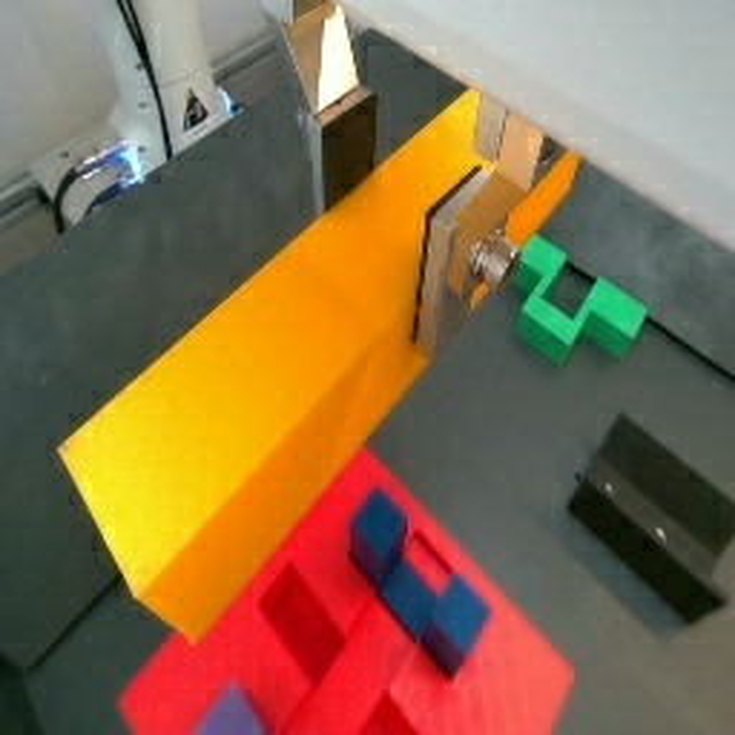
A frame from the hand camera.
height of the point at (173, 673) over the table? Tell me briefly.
It's 5.5 cm up.

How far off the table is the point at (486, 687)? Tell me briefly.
Its height is 5.3 cm.

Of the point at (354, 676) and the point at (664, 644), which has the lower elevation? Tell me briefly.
It's the point at (664, 644).

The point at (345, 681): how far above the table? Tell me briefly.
Its height is 4.3 cm.

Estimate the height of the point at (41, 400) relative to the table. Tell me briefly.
Its height is 10.4 cm.

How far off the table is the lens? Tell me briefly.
The camera is at 40.5 cm.

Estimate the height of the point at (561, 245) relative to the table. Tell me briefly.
Its height is 1.7 cm.

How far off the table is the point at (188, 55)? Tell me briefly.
It's 16.5 cm up.

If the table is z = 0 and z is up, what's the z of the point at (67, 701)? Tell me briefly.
Its height is 0.0 cm.

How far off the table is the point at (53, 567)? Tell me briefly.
It's 3.7 cm up.

